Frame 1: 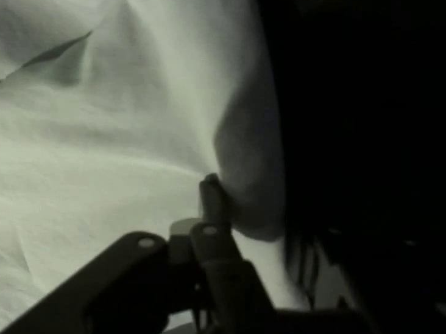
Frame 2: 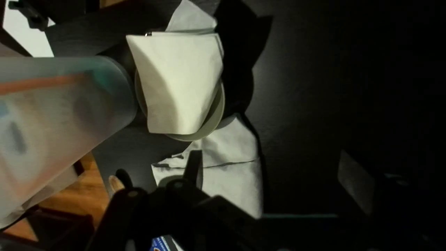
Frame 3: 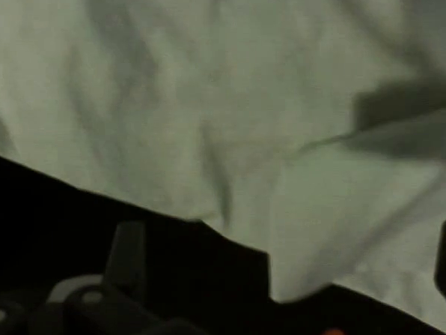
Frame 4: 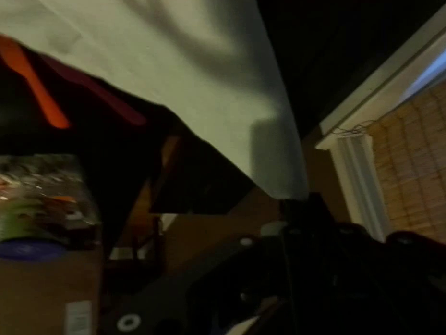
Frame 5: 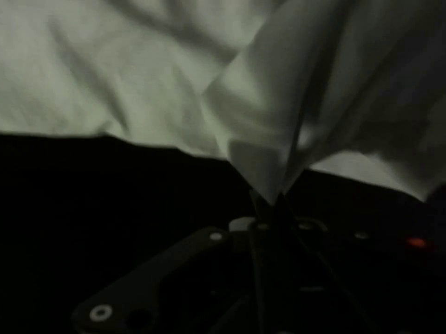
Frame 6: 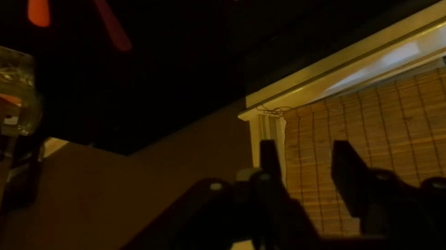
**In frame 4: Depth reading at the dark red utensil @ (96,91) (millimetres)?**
413

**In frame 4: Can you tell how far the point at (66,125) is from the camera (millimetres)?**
460

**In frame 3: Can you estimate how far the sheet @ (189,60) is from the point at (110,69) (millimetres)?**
43

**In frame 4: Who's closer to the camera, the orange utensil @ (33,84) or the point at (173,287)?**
point at (173,287)

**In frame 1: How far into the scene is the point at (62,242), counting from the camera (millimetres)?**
221

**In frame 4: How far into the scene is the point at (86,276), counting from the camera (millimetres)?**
660

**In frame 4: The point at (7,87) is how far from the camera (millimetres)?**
393

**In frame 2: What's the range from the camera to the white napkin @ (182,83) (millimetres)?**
381

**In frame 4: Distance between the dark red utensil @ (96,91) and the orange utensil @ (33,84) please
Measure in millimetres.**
63

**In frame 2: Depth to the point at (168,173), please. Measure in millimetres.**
544

